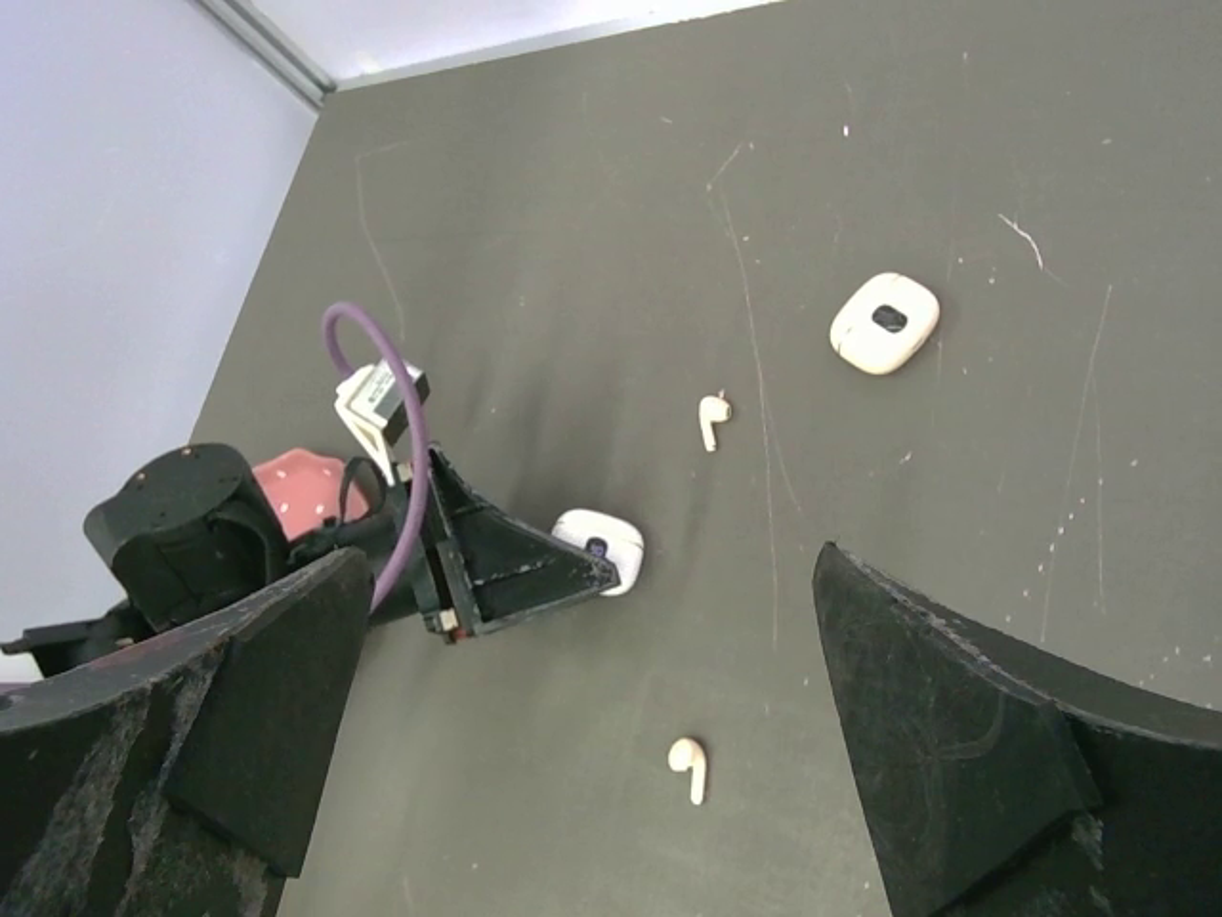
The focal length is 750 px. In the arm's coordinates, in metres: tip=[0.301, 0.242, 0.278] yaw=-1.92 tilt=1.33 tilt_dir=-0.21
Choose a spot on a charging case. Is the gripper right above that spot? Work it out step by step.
Charging case: pixel (888, 316)
Going straight down, the gripper lands at: (849, 704)
Offset right in the picture ≈ 0.050 m
Offset up in the picture ≈ 0.188 m
Picture right, in the arm's axes = (cos(yaw), sin(yaw)) = (cos(-1.92), sin(-1.92)) = (-0.342, -0.940)
Picture up, in the arm's axes = (-sin(yaw), cos(yaw)) = (0.940, -0.342)
Move = offset right × picture right + offset up × picture up = 0.050 × (-0.342, -0.940) + 0.188 × (0.940, -0.342) = (0.160, -0.111) m
Target = tip + move = (0.301, 0.242) + (0.160, -0.111) = (0.461, 0.131) m
Length of the move = √(0.160² + (-0.111)²) = 0.195 m
Lined up (within 0.02 m)? 0.195 ≥ 0.02, so no
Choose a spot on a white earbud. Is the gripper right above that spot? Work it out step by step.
White earbud: pixel (715, 409)
Going straight down, the gripper lands at: (849, 704)
Offset right in the picture ≈ -0.054 m
Offset up in the picture ≈ 0.166 m
Picture right, in the arm's axes = (cos(yaw), sin(yaw)) = (cos(-1.92), sin(-1.92)) = (-0.342, -0.940)
Picture up, in the arm's axes = (-sin(yaw), cos(yaw)) = (0.940, -0.342)
Move = offset right × picture right + offset up × picture up = -0.054 × (-0.342, -0.940) + 0.166 × (0.940, -0.342) = (0.175, -0.006) m
Target = tip + move = (0.301, 0.242) + (0.175, -0.006) = (0.476, 0.236) m
Length of the move = √(0.175² + (-0.006)²) = 0.175 m
Lined up (within 0.02 m)? 0.175 ≥ 0.02, so no
